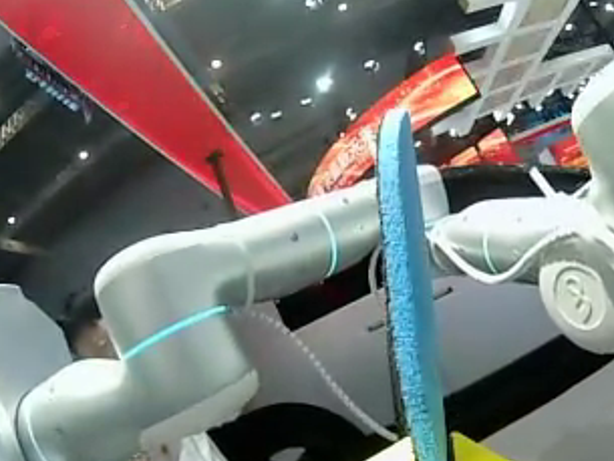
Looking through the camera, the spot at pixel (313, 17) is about 5.82 metres away.
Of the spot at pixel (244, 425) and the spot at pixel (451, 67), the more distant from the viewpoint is the spot at pixel (451, 67).
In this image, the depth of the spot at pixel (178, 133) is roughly 6.53 metres.
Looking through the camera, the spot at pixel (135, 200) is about 7.07 metres away.
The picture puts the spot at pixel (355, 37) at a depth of 6.32 metres.
